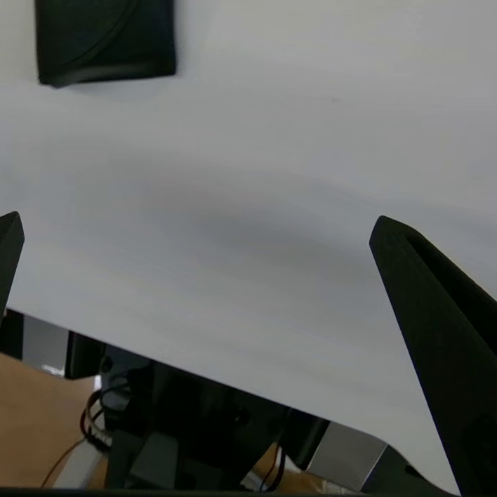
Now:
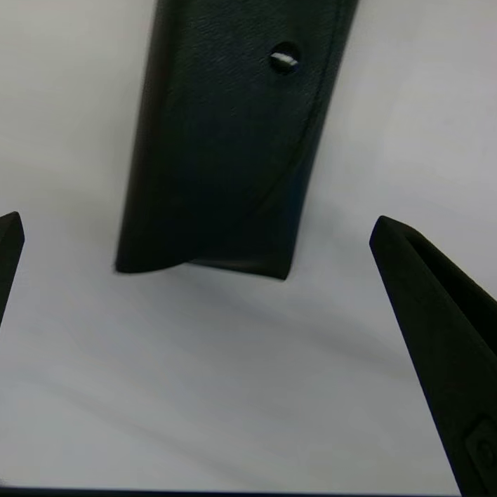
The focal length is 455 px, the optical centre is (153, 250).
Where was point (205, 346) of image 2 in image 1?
[144, 164]
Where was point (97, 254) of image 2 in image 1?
[52, 105]
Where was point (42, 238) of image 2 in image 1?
[10, 101]
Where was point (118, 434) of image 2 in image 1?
[94, 251]
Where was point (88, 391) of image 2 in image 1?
[65, 220]
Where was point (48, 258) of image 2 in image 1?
[17, 117]
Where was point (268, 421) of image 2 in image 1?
[200, 216]
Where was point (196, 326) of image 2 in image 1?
[135, 149]
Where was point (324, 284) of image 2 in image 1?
[223, 94]
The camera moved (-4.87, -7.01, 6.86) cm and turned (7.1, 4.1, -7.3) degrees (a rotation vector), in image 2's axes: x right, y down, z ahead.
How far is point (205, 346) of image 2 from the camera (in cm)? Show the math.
In image 1: (144, 164)
Lens distortion: small
With the camera's turn undone = (144, 164) rotated by (-7.1, -4.1, 7.3) degrees = (119, 219)
Disparity in y = 219 - 346 = -127 px
Pixels from centre = 219 - 250 = -31 px
Depth = (focal length * move down - pixels from centre * move ahead) / disparity = (455 * (-7.01) - (-31) * 6.86) / (-127) = (-3189.55 - (-212.66)) / (-127) = -2976.89 / (-127) = 23.4 cm
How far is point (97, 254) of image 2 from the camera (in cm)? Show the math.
In image 1: (52, 105)
Lens distortion: small
With the camera's turn undone = (52, 105) rotated by (-7.1, -4.1, 7.3) degrees = (37, 150)
Disparity in y = 150 - 254 = -104 px
Pixels from centre = 150 - 250 = -100 px
Depth = (focal length * move down - pixels from centre * move ahead) / disparity = (455 * (-7.01) - (-100) * 6.86) / (-104) = (-3189.55 - (-686)) / (-104) = -2503.55 / (-104) = 24.1 cm
